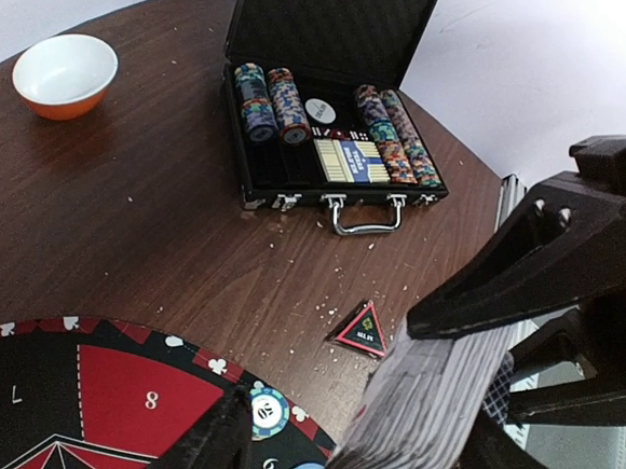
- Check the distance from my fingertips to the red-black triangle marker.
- 26.9 cm
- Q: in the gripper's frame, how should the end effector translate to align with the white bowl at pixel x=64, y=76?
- left 31.9 cm / up 10.7 cm
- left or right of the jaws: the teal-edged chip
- left
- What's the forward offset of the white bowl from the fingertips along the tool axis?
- 27.8 cm
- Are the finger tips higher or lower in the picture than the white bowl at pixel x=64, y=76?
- lower
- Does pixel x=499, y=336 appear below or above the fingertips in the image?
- above
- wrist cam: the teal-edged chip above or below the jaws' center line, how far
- down 15.5 cm
